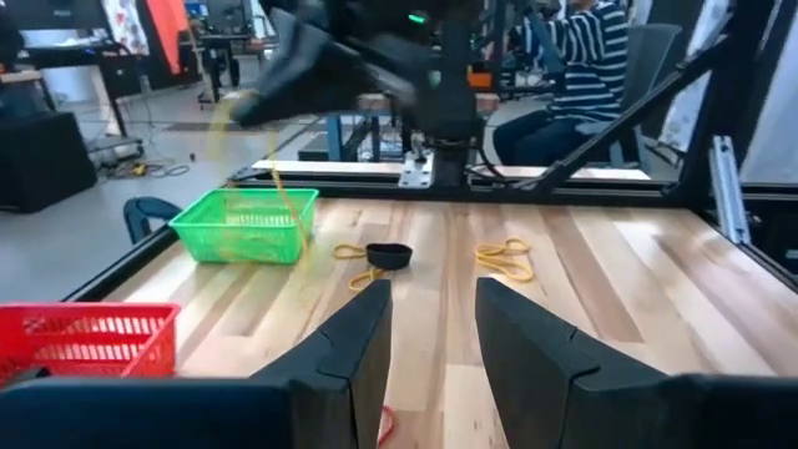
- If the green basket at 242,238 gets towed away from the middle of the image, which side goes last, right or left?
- right
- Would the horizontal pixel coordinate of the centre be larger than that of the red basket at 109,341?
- yes
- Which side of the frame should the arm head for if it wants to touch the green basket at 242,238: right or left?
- left
